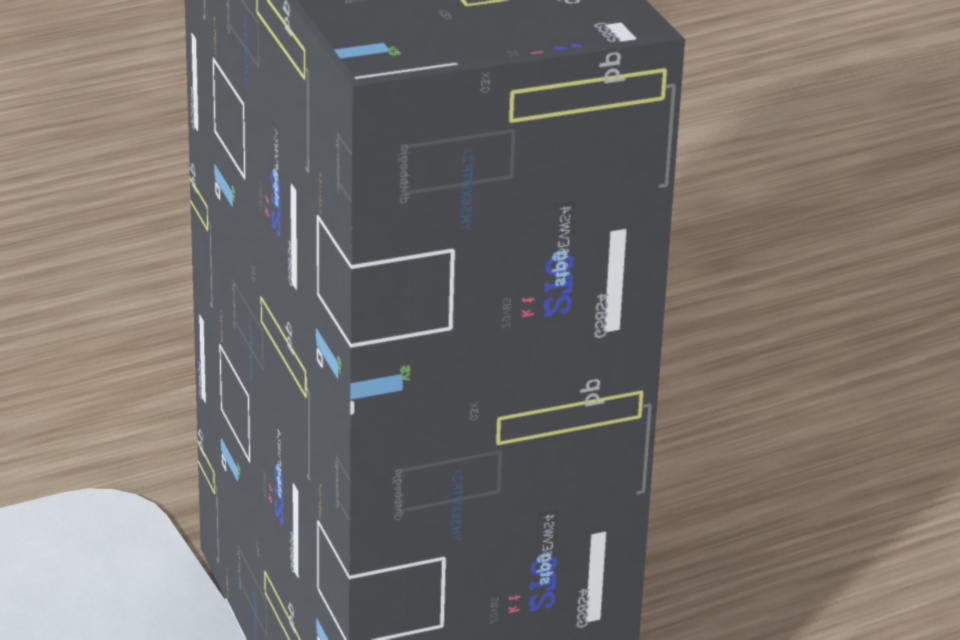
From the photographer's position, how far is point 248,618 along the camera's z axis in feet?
1.791

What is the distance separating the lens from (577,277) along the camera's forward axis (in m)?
0.453

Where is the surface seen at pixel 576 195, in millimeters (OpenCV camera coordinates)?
(16, -20, 444)

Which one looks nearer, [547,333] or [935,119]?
[547,333]

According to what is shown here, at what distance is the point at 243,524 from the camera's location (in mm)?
536

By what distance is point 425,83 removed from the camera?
423 millimetres

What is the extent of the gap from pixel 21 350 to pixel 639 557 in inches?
8.36

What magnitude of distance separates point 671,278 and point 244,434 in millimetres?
190

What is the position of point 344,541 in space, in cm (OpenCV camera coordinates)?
(-2.3, 3.8, 46.7)

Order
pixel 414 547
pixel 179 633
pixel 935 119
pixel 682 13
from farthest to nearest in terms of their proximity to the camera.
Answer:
1. pixel 682 13
2. pixel 935 119
3. pixel 179 633
4. pixel 414 547

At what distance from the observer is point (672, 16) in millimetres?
818

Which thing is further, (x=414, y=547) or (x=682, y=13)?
(x=682, y=13)

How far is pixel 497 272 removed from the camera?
1.464 ft

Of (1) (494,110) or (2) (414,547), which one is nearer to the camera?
(1) (494,110)

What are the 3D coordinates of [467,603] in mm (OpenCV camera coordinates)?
(-2, 50, 480)

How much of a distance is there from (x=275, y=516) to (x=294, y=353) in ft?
0.149

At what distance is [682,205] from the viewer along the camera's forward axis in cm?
71.8

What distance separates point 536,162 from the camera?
0.438 m

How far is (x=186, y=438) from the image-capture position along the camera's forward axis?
0.618m

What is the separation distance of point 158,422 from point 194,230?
0.099m

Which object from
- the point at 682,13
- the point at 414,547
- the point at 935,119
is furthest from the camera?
the point at 682,13

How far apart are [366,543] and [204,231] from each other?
0.294ft

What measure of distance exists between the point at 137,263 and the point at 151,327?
0.031 meters
